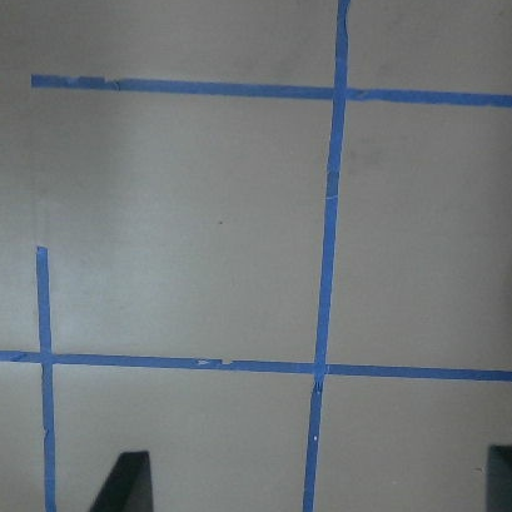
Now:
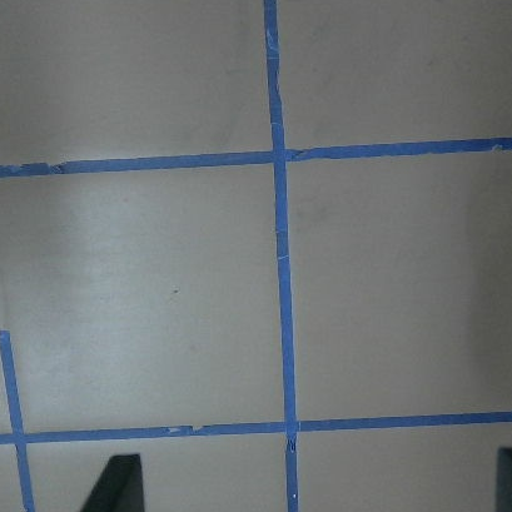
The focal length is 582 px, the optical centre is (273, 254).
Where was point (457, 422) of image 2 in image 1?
[483, 378]
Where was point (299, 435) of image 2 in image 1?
[327, 377]
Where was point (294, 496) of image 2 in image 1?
[315, 438]
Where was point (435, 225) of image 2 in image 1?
[485, 179]
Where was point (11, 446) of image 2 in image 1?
[38, 365]
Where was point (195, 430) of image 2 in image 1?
[225, 364]
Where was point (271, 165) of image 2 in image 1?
[330, 102]
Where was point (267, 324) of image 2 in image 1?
[308, 264]
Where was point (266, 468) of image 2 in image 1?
[290, 408]
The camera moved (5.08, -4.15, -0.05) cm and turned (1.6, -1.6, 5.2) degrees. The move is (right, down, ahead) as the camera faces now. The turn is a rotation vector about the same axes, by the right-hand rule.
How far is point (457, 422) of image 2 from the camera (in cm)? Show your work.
Same point in image 1: (483, 378)
Lens distortion: small
Corrected for the turn = (483, 378) rotated by (-1.6, 1.6, -5.2) degrees = (514, 376)
Parallax in x = 514 - 457 = 57 px
Pixels from centre = 514 - 273 = 241 px
Depth = (focal length * move right - pixels from centre * move ahead) / parallax = (582 * 5.08 - 241 * (-0.05)) / 57 = (2956.56 - (-12.05)) / 57 = 2968.61 / 57 = 52.1 cm
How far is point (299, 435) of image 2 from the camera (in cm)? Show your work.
Same point in image 1: (327, 377)
Lens distortion: small
Corrected for the turn = (327, 377) rotated by (-1.6, 1.6, -5.2) degrees = (356, 388)
Parallax in x = 356 - 299 = 57 px
Pixels from centre = 356 - 273 = 83 px
Depth = (focal length * move right - pixels from centre * move ahead) / parallax = (582 * 5.08 - 83 * (-0.05)) / 57 = (2956.56 - (-4.15)) / 57 = 2960.71 / 57 = 51.9 cm
